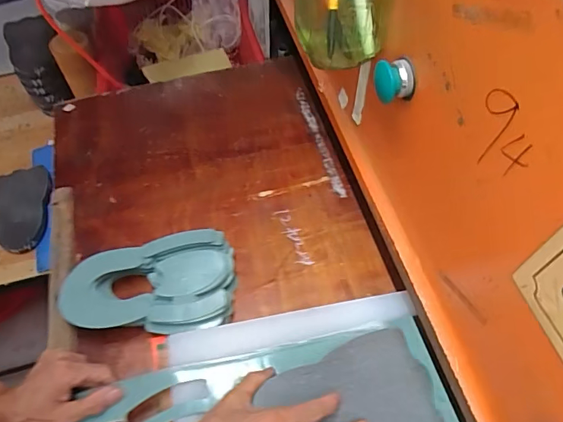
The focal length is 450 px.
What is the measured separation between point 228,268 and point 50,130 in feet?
2.318

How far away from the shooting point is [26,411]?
450 millimetres

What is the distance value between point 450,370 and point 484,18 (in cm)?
31.0

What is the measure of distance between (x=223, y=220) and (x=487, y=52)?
0.435m

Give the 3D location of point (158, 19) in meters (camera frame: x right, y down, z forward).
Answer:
(-0.326, -0.507, 1.164)

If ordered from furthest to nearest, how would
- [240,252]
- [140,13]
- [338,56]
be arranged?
[140,13] > [240,252] > [338,56]

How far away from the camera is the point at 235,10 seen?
101.0 cm

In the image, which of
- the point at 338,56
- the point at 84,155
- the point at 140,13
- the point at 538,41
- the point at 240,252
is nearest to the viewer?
the point at 538,41

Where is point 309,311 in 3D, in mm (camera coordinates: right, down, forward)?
(33, 120, 539)

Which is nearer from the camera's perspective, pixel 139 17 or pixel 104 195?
pixel 104 195

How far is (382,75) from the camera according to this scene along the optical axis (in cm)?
41.8

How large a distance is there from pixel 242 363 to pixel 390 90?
0.332 metres

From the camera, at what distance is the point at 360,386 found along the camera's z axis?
467 mm

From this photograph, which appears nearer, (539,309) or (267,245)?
(539,309)

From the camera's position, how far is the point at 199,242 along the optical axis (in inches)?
23.00

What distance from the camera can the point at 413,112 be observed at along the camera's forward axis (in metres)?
0.443

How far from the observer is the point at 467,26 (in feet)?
1.046

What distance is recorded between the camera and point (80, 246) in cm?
62.3

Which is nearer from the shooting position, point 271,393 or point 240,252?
point 271,393

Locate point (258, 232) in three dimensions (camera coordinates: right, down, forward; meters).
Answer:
(-0.034, 0.031, 0.651)

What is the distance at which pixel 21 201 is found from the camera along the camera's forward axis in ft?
2.925

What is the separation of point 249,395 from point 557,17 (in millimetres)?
398

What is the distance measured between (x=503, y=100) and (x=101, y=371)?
1.528ft
